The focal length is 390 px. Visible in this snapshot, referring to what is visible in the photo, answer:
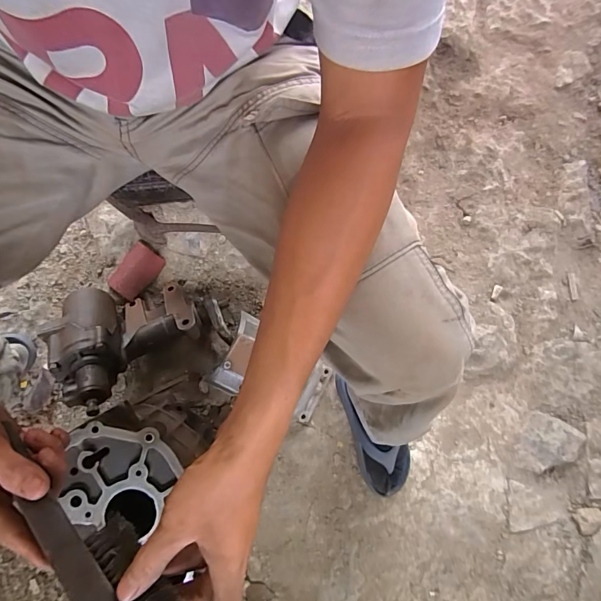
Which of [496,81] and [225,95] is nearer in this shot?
[225,95]

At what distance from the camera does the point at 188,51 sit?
0.996 feet

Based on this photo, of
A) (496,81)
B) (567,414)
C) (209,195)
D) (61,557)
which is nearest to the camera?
(61,557)

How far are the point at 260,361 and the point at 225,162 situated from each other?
225 millimetres

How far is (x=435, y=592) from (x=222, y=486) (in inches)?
26.00

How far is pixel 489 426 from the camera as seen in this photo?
0.762 metres

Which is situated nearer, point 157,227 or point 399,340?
point 399,340

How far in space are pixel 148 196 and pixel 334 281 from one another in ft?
1.211

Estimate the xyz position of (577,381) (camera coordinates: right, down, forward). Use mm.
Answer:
(539, 157, 764)

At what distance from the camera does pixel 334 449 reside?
0.742 metres

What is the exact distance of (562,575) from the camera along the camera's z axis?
696 millimetres

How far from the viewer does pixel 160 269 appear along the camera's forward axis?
0.755 meters

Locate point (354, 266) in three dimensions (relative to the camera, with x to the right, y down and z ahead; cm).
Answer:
(3.8, -2.4, 27.5)

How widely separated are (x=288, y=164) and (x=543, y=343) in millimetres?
697

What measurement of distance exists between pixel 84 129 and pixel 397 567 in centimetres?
82.2

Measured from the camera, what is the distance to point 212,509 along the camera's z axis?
0.810 feet

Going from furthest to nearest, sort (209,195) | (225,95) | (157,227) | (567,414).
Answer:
(567,414) → (157,227) → (209,195) → (225,95)

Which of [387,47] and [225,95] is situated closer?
[387,47]

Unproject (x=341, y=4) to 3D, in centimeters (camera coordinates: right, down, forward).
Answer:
(2.2, -16.0, 21.2)

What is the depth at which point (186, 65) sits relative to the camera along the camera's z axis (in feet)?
1.027

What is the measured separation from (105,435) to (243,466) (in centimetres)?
31.0

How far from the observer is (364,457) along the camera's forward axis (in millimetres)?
697

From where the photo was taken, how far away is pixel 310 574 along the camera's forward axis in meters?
0.701
